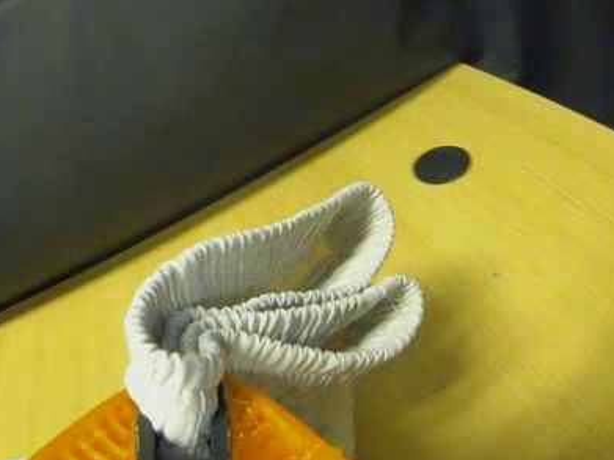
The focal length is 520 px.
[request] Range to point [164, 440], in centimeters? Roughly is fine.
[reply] approximately 10 cm
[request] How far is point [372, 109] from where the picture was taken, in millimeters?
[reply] approximately 393 mm
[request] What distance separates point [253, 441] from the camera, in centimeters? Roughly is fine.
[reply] approximately 10 cm
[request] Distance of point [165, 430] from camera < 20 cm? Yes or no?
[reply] yes
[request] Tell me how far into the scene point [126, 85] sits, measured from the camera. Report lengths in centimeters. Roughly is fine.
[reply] approximately 31 cm
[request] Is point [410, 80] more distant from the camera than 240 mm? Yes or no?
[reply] yes
